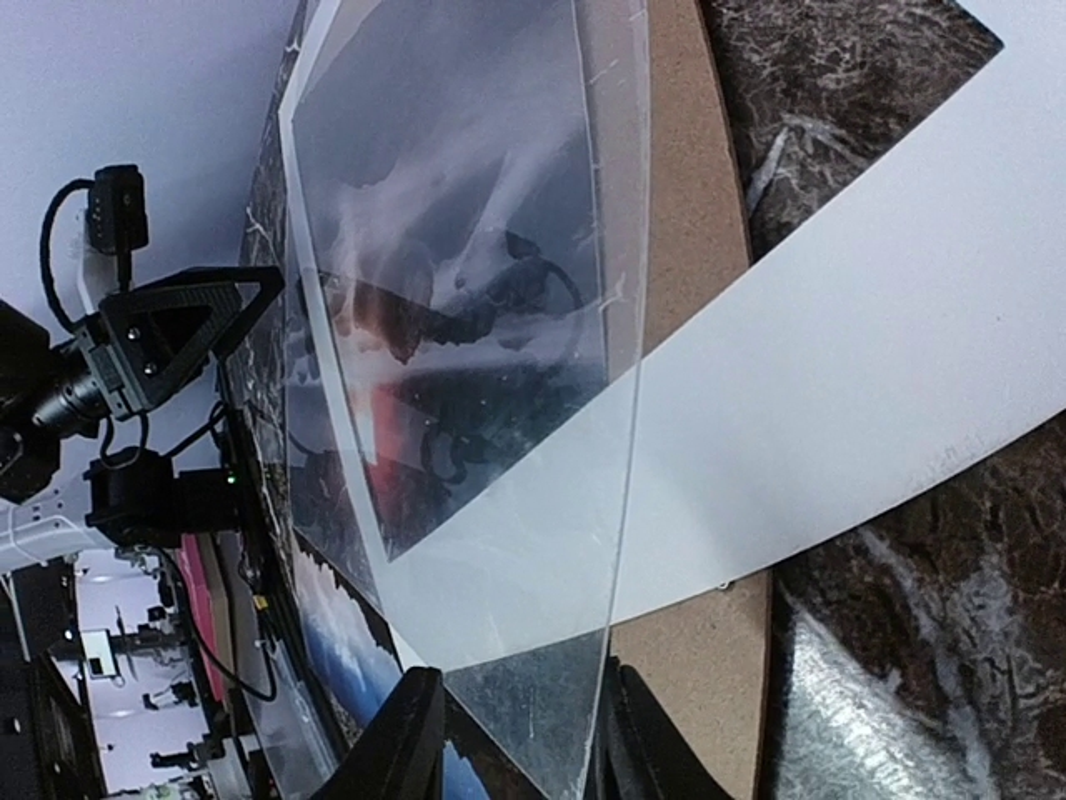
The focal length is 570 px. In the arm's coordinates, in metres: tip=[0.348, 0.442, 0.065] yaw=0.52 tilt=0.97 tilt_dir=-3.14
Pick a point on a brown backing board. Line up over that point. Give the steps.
Brown backing board: at (702, 650)
Going straight down, the gripper lands at: (667, 626)
Offset right in the image ~ 0.010 m
Offset up in the image ~ -0.003 m
Image right, in the arm's axes = (cos(yaw), sin(yaw)) = (cos(0.52), sin(0.52)) = (0.868, 0.497)
Image up, in the arm's axes = (-sin(yaw), cos(yaw)) = (-0.497, 0.868)
Move = offset right * image right + offset up * image up = 0.010 * (0.868, 0.497) + (-0.003) * (-0.497, 0.868) = (0.010, 0.002) m
Goal = tip + move = (0.348, 0.442) + (0.010, 0.002) = (0.358, 0.444) m
Length of the move = sqrt(0.010**2 + 0.002**2) = 0.010 m
Already lined up (within 0.02 m)? 0.010 < 0.02, so yes
